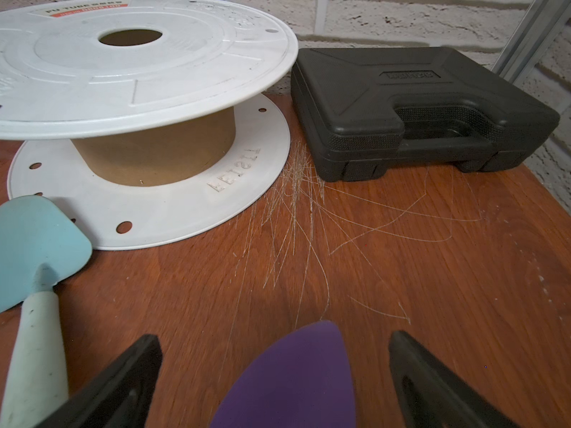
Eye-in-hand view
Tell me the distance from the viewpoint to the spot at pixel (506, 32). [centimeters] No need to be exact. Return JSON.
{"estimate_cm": 35}

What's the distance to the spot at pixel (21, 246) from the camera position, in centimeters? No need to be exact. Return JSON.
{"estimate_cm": 18}

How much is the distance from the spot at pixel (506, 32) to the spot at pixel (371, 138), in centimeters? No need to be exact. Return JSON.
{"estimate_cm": 33}

